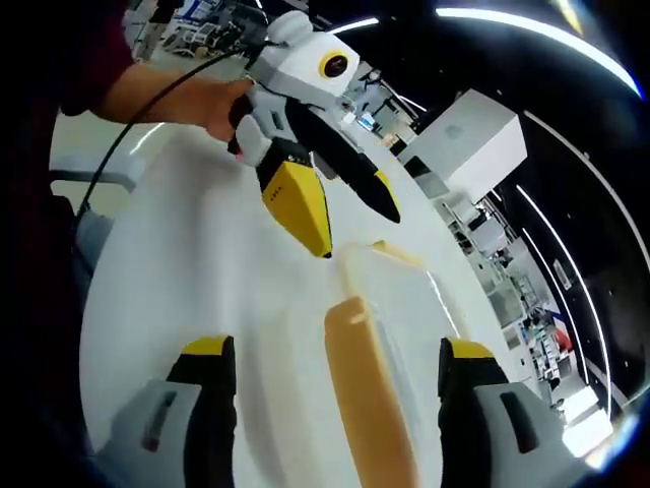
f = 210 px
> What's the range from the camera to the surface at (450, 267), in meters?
About 0.608 m.
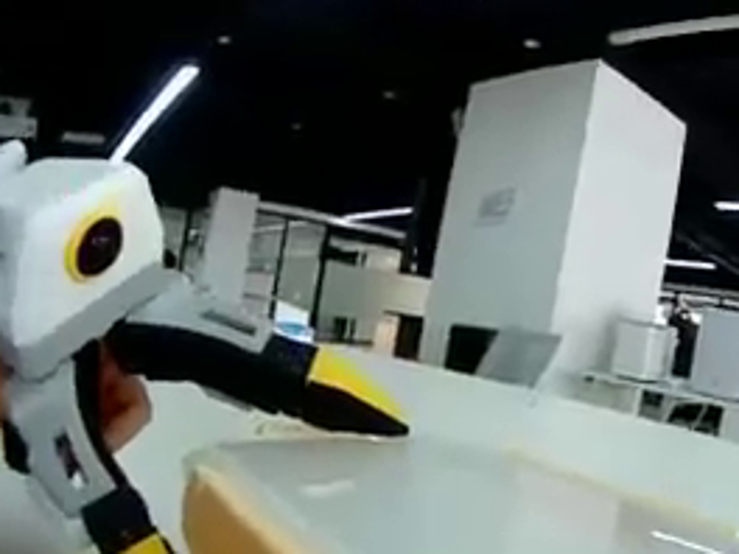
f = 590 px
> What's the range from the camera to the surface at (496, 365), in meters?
About 2.092 m.
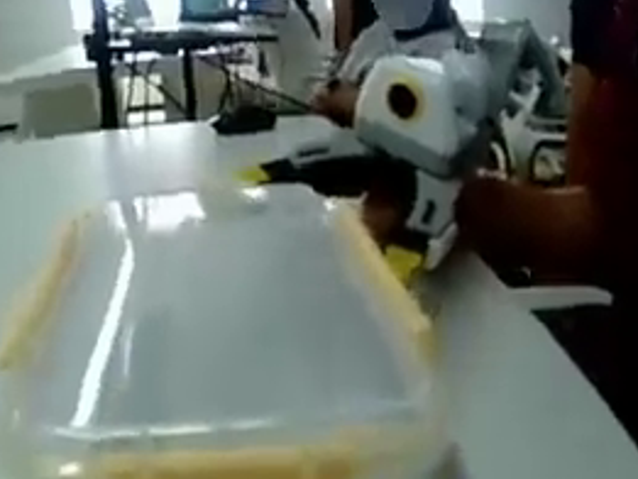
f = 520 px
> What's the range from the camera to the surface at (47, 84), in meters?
About 1.890 m.
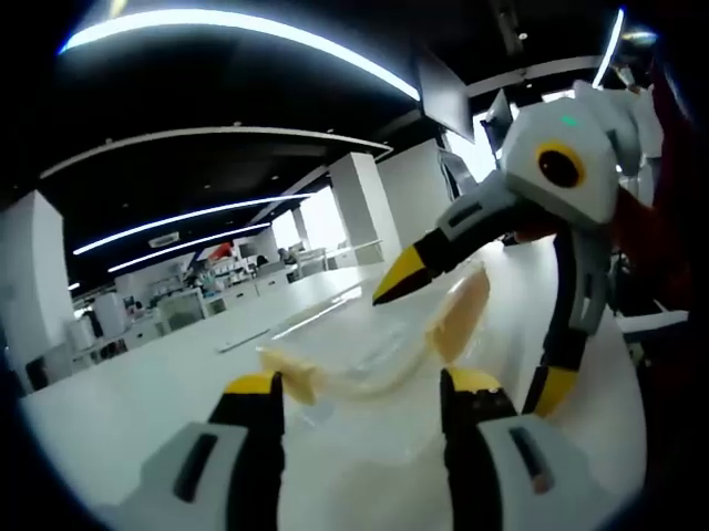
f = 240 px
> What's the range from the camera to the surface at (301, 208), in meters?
About 6.079 m.
